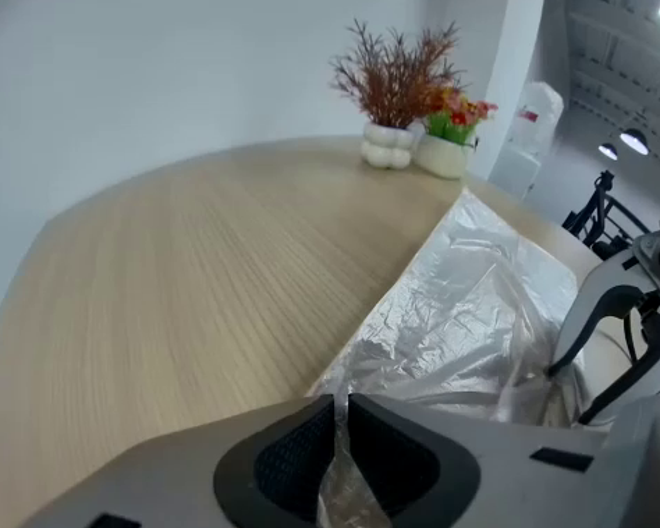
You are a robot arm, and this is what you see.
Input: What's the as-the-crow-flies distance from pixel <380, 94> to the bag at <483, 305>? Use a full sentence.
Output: The straight-line distance between pixel <380, 94> and the bag at <483, 305> is 37.3 centimeters.
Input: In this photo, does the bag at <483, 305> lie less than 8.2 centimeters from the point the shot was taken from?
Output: no
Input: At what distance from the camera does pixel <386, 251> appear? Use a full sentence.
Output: From the viewpoint of this photo, pixel <386, 251> is 20.4 centimeters away.
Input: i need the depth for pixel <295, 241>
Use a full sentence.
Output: From where the picture was taken, pixel <295, 241> is about 20.8 centimeters away.
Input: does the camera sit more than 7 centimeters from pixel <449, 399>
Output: yes
